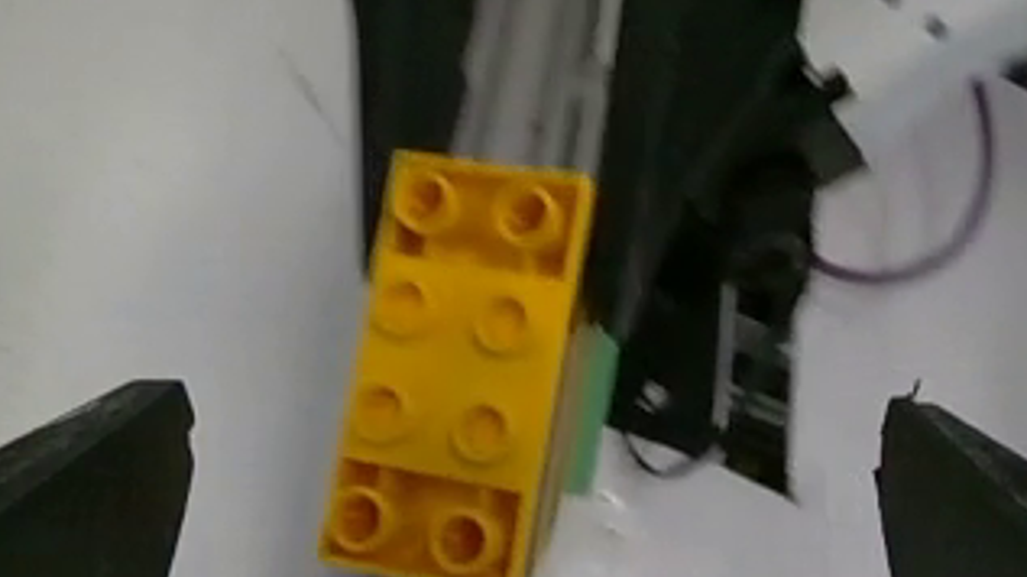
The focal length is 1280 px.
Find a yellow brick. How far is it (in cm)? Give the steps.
Location: (451, 439)
Opposite edges: (361, 357), (562, 392)
Size in the image = sqrt((562 - 361)^2 + (392 - 357)^2) = 204 px
Real size: about 3.1 cm
Depth = focal length * real size / size in the image = 1280 * 3.1 / 204 = 19.5 cm
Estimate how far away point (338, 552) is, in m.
0.186
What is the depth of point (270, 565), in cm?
45.5
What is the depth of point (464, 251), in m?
0.192
